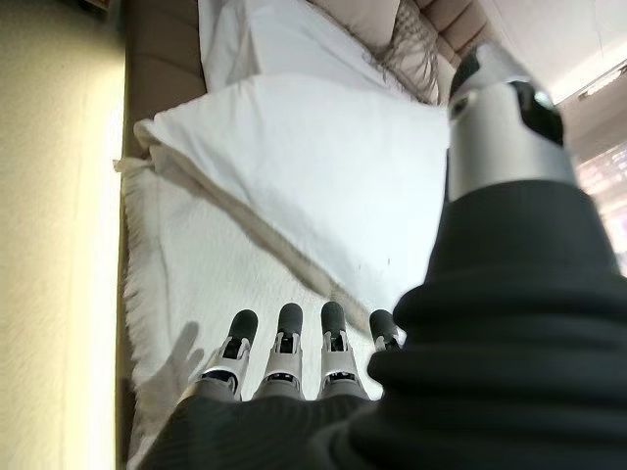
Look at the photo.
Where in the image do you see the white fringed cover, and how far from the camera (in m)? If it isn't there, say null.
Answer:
(197,284), 0.35 meters
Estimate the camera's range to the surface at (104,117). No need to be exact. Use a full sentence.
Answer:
Looking through the camera, the surface at (104,117) is about 0.70 meters away.
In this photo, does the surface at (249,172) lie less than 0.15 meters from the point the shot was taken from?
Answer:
Nope.
